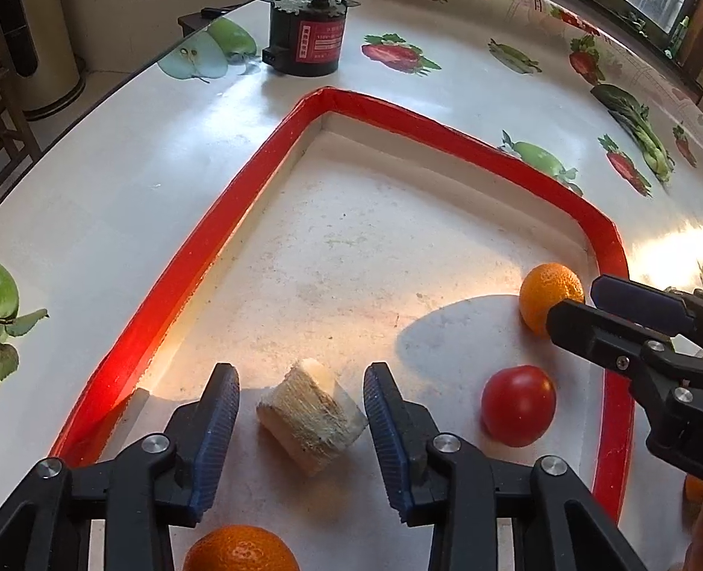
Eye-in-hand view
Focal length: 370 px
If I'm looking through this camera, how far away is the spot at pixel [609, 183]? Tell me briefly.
Estimated at 27.2 cm.

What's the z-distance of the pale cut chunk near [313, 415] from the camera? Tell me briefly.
Approximately 10.3 cm.

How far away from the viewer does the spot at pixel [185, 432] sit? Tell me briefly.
I'd estimate 7.7 cm.

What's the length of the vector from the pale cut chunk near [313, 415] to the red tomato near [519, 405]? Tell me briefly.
roughly 7.7 cm

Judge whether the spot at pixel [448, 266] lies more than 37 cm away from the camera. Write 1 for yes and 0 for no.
0

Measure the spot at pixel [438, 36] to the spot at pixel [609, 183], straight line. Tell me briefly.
It comes to 24.8 cm.

